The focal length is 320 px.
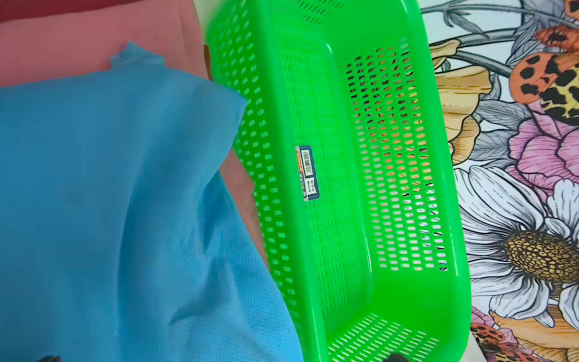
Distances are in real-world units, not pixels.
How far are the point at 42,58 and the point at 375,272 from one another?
1.291ft

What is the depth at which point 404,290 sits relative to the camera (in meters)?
0.405

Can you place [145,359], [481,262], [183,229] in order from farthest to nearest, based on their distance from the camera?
[481,262] → [183,229] → [145,359]

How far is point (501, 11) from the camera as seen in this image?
14.94 inches

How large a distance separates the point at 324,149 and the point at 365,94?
0.085 m

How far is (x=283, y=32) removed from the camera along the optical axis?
359 millimetres

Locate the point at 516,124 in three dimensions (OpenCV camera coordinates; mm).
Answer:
(258, -61, 444)

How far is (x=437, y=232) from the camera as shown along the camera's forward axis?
392 millimetres

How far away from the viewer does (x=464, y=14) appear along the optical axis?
1.282ft

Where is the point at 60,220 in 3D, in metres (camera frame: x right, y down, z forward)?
(-0.086, 0.014, 0.107)

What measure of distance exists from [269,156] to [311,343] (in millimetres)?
111

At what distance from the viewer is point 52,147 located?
0.357 ft

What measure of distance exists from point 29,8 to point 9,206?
10.6 cm

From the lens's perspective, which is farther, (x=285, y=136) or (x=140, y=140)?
(x=285, y=136)

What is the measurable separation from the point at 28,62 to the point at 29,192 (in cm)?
6.7

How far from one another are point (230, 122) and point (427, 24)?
33.4 centimetres

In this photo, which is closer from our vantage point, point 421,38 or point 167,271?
point 167,271

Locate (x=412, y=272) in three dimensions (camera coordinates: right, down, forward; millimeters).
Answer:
(135, 99, 405)

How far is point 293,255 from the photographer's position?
19.3 centimetres

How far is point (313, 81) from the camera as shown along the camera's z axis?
1.288ft

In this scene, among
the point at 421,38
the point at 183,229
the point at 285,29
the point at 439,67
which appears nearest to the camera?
the point at 183,229

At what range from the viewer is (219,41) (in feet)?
0.847

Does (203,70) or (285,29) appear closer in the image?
(203,70)
